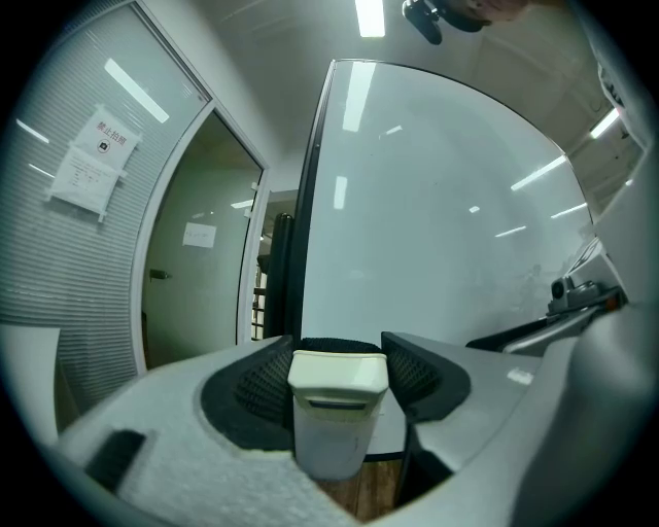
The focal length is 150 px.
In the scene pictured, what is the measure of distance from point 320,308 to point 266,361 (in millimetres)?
99

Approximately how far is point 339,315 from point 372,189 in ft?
0.509

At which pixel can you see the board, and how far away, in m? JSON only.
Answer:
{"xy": [434, 238], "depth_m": 0.168}

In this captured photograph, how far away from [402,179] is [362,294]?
0.517ft

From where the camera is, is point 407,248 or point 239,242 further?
point 239,242

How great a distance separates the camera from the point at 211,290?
115.5 centimetres

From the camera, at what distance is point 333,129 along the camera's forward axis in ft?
0.658

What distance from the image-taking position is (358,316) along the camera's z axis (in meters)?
0.160

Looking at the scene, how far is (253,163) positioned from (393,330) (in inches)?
73.77

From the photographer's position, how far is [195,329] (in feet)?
3.164

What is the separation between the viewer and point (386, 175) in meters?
0.183

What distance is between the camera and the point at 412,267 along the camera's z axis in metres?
0.165

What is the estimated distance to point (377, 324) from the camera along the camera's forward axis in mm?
157

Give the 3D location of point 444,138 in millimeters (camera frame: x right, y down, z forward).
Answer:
(192, -213, 188)

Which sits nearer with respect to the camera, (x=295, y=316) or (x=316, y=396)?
(x=316, y=396)

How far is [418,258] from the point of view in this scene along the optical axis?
0.544 ft

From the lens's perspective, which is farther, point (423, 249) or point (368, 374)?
point (423, 249)

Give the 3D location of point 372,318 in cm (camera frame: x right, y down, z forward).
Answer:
(4.3, 6.0, 15.9)

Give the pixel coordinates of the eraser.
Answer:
(335,402)
